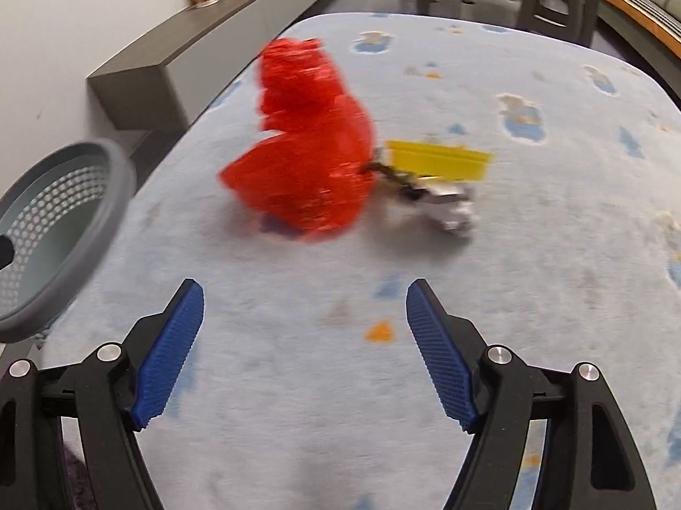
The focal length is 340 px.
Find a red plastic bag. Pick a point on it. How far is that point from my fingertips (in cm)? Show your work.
Where the fingertips would meet: pixel (307, 299), depth ≈ 12.9 cm
Red plastic bag: pixel (301, 175), depth ≈ 22.3 cm
Forward = object depth - fingertip depth = 22.3 - 12.9 = 9.4 cm
Right of the fingertips ≈ -0.3 cm
Down from the fingertips ≈ -5.7 cm
Total distance = √(forward² + right² + down²) = √(9.4² + (-0.3)² + (-5.7)²) = 11.0 cm
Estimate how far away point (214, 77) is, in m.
0.880
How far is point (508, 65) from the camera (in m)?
0.352
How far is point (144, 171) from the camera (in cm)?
106.4
